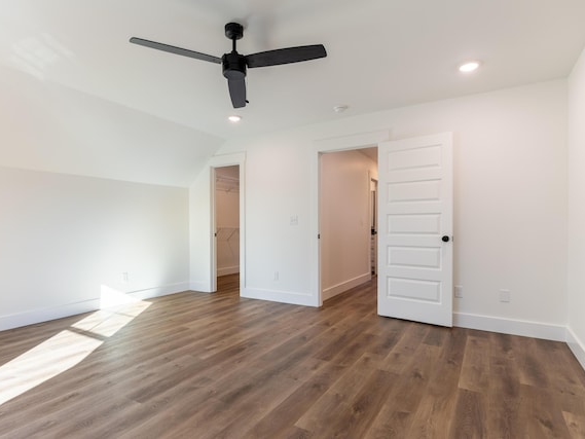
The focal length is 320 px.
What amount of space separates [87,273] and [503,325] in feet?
16.2

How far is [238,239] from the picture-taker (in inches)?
298

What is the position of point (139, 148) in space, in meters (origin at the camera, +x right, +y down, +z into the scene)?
(-2.07, -0.96, 4.28)

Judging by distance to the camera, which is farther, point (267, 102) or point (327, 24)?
point (267, 102)

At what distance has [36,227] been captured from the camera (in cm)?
368

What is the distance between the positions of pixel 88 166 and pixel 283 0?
339 cm

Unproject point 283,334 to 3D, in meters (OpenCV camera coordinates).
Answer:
(-0.09, 1.18, 3.25)

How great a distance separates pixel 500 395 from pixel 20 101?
4.63 m

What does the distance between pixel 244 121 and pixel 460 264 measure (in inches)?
123

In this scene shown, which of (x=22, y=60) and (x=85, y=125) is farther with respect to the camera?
(x=85, y=125)

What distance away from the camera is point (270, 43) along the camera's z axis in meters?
2.41

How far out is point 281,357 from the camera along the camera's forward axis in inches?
106

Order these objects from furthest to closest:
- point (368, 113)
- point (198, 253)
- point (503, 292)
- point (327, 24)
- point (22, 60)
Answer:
point (198, 253) → point (368, 113) → point (503, 292) → point (22, 60) → point (327, 24)

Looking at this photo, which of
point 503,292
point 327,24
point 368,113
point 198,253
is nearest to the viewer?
point 327,24

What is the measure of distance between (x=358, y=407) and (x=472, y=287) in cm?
215

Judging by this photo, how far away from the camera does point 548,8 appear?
80.3 inches

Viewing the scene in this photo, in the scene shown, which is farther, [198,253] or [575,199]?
[198,253]

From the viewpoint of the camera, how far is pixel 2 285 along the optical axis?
3.41 m

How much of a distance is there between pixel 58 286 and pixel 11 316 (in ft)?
1.69

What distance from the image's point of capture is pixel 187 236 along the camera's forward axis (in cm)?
552

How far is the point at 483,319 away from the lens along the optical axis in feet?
11.0

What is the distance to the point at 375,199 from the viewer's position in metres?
7.22

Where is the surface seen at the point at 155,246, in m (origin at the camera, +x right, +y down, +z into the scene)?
(-2.17, 0.43, 5.03)
